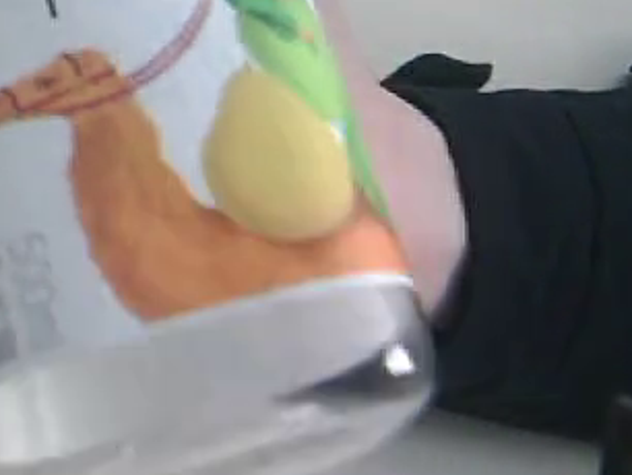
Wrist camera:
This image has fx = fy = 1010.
1. Quick one: the surface at (250, 110) or the surface at (331, 469), which is farther out from the camera? Answer in JSON.
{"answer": "surface at (331, 469)"}
2. What's the depth of the white camel-and-parrot label @ (118, 56) in this frame, in centimetres? Answer in JSON.
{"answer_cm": 11.3}
3. Distance of the surface at (269, 286) from camera < 6 cm? Answer in JSON.
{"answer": false}
4. Can you tell me whether the surface at (129, 1) or the surface at (597, 9) is closer to the camera? Answer in JSON.
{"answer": "surface at (129, 1)"}
5. is the camera less than 20 cm away from the surface at (465, 362)
Answer in JSON.
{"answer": false}
6. Kindly provide the distance between the white camel-and-parrot label @ (118, 56) and the surface at (269, 286). Answer in centimetres. Answer in JSON.
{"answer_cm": 3.1}
